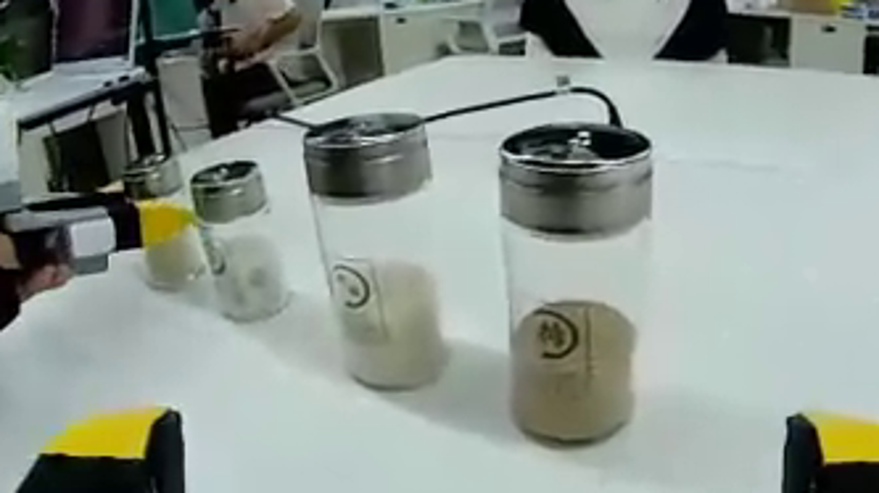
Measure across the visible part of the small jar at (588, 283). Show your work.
True size ≈ 4.8 cm
Endpoints: (510, 283), (645, 283)
Size in pixels = 645 − 510 = 135 px
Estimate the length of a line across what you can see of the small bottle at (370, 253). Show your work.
True size ≈ 4.5 cm
Endpoints: (325, 260), (427, 246)
Size in pixels = √((427 − 325)² + (260 − 246)²) = 103 px
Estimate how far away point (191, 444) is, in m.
0.21
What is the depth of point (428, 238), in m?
0.24
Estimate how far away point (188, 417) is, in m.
0.23
